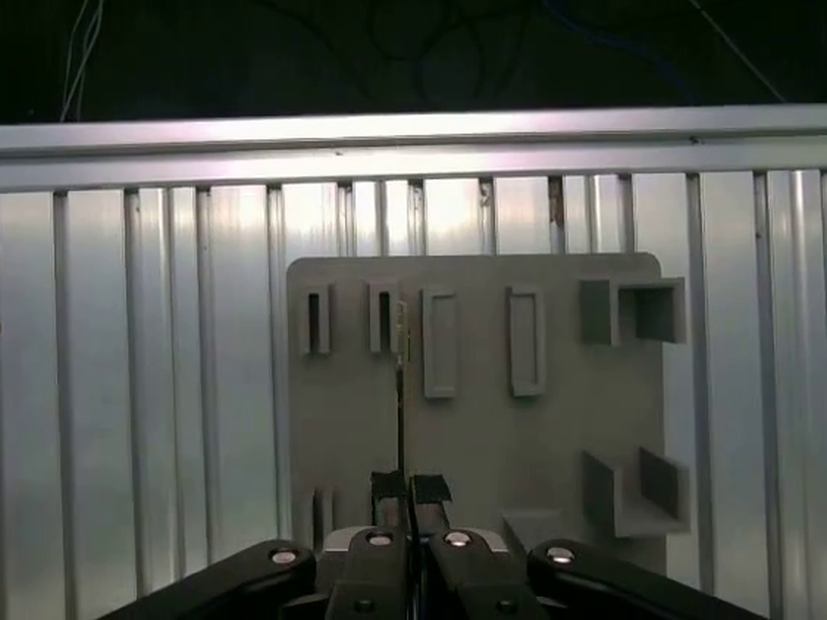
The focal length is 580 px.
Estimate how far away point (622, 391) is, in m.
0.32
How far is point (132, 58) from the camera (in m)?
1.16
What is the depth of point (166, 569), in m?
0.32
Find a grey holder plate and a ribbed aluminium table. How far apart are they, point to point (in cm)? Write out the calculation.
Grey holder plate: at (548, 429), depth: about 31.9 cm
Ribbed aluminium table: at (94, 401), depth: about 32.2 cm
Gap in the image plane: about 25.2 cm
Depth gap = 32.2 - 31.9 = 0.3 cm
Distance = sqrt(gap in the image plane^2 + depth gap^2) = sqrt(25.2^2 + 0.3^2) = 25.2 cm
